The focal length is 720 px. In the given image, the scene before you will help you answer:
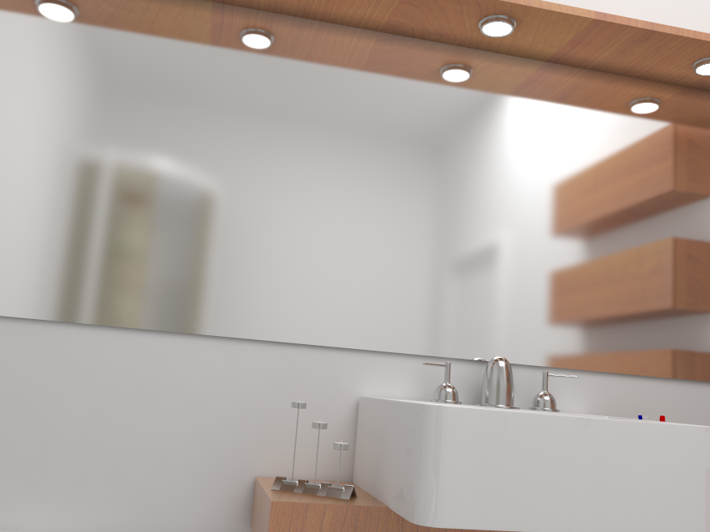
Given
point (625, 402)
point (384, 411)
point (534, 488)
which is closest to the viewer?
point (534, 488)

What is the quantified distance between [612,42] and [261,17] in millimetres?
957

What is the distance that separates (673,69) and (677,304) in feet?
2.23

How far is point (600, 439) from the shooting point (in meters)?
1.39

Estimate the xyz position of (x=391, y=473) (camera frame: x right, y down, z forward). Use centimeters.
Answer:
(8, 43, 148)

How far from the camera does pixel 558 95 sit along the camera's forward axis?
6.91ft

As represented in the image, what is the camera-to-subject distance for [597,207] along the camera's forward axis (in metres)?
2.08

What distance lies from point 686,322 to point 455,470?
1107mm

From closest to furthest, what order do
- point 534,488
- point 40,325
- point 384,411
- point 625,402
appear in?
point 534,488 → point 384,411 → point 40,325 → point 625,402

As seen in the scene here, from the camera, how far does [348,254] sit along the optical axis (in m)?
1.89

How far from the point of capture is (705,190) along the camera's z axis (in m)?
2.17

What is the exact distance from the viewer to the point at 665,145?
2.16m

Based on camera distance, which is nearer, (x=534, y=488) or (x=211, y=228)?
(x=534, y=488)

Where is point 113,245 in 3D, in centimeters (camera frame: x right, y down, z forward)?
(-60, -5, 176)

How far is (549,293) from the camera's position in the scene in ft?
6.58

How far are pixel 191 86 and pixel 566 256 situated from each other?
1124mm

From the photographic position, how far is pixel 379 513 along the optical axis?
4.80 feet

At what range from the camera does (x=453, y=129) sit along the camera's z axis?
2014mm

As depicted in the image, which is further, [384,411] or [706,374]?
[706,374]

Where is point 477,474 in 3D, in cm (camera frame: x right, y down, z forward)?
(23, 39, 133)

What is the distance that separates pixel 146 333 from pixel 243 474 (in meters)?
0.42

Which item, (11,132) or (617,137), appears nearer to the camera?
(11,132)

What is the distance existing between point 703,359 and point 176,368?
1.48m
